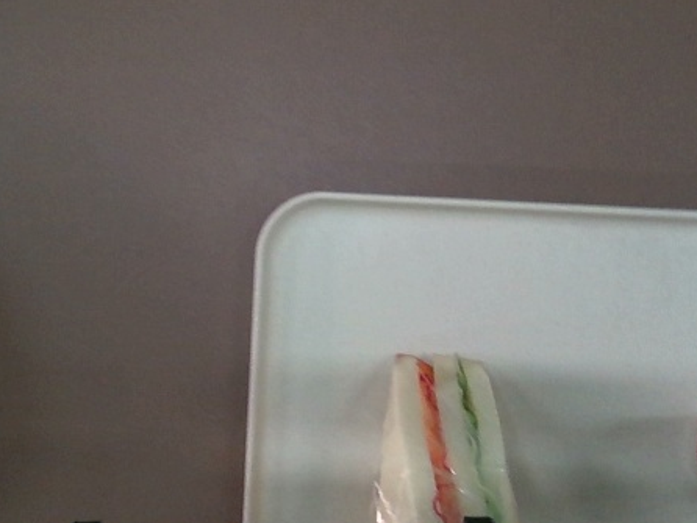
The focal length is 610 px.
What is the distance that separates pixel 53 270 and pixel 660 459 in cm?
33.9

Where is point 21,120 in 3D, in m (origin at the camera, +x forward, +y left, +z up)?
(0.336, 0.183, 0.078)

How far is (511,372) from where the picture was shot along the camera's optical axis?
314 mm

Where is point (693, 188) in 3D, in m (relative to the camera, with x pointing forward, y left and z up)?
(0.311, -0.171, 0.036)

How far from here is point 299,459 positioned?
0.320m

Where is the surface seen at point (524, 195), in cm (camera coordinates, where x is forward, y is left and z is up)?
(31.6, -9.0, 3.3)

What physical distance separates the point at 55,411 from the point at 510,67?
1.014 feet

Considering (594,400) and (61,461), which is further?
(61,461)

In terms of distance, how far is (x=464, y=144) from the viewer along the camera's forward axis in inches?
12.55

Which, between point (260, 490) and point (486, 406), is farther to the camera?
point (260, 490)

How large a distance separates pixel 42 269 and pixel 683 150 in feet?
1.129

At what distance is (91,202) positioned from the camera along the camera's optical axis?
13.09 inches

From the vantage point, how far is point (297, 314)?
32.1 centimetres

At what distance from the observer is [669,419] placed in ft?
1.009

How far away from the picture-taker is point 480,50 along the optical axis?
1.047 feet

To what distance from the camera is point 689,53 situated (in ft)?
1.023

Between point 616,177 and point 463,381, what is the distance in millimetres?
129

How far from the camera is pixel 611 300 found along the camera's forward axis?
31.0cm

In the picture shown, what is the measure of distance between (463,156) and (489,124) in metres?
0.021

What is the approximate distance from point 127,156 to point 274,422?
166 mm
